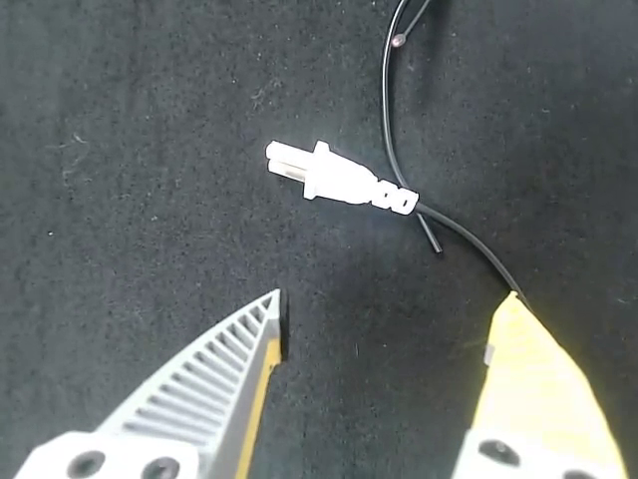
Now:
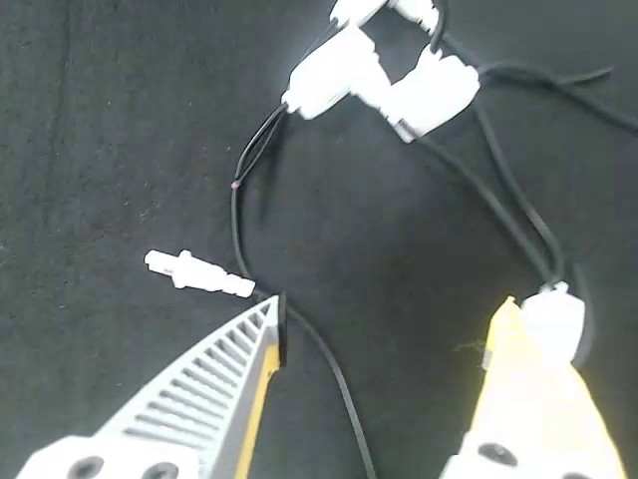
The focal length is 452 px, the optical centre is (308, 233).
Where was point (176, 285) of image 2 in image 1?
[305, 195]
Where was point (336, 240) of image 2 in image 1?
[532, 137]
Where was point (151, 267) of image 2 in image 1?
[271, 168]
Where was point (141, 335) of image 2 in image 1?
[256, 261]
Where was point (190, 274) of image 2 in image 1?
[326, 180]
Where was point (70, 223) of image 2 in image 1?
[162, 107]
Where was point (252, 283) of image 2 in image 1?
[415, 195]
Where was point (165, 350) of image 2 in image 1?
[289, 283]
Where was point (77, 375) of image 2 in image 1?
[175, 309]
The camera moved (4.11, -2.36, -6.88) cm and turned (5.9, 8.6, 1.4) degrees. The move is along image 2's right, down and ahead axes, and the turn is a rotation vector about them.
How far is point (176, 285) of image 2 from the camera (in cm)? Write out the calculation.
Match in image 1: (305, 195)
Lens distortion: small
With the camera's turn undone = (305, 195) rotated by (-5.9, -8.6, -1.4) degrees = (236, 242)
Disparity in x = 236 - 176 = 60 px
Pixels from centre = 236 - 308 = -72 px
Depth = (focal length * move right - pixels from centre * move ahead) / disparity = (452 * 4.11 - (-72) * (-6.88)) / 60 = (1857.72 - 495.36) / 60 = 1362.36 / 60 = 22.7 cm
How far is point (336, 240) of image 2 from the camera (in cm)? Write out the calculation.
Match in image 1: (532, 137)
Lens distortion: small
With the camera's turn undone = (532, 137) rotated by (-5.9, -8.6, -1.4) degrees = (448, 185)
Disparity in x = 448 - 336 = 112 px
Pixels from centre = 448 - 308 = 140 px
Depth = (focal length * move right - pixels from centre * move ahead) / disparity = (452 * 4.11 - 140 * (-6.88)) / 112 = (1857.72 - (-963.2)) / 112 = 2820.92 / 112 = 25.2 cm
